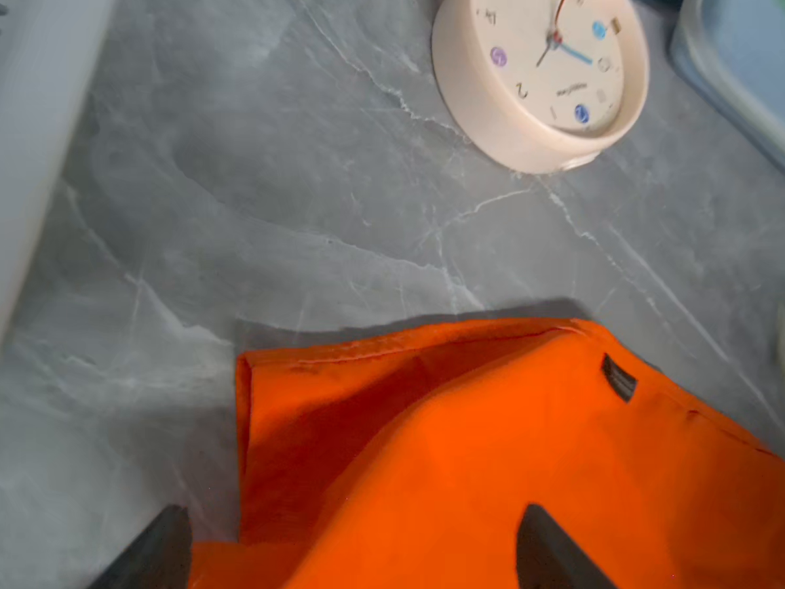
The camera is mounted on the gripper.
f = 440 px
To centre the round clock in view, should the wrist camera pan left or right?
right
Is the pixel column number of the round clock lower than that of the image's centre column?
no
